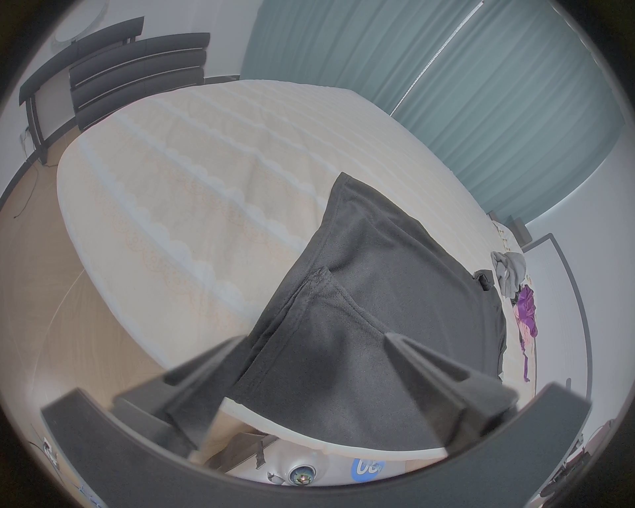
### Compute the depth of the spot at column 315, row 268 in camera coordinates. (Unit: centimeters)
16.3 cm

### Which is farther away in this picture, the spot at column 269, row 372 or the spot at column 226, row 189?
The spot at column 226, row 189

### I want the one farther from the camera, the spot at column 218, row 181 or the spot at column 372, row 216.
The spot at column 372, row 216

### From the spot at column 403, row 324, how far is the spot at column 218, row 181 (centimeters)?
26.0 cm

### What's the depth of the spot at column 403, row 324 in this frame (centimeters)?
17.5 cm

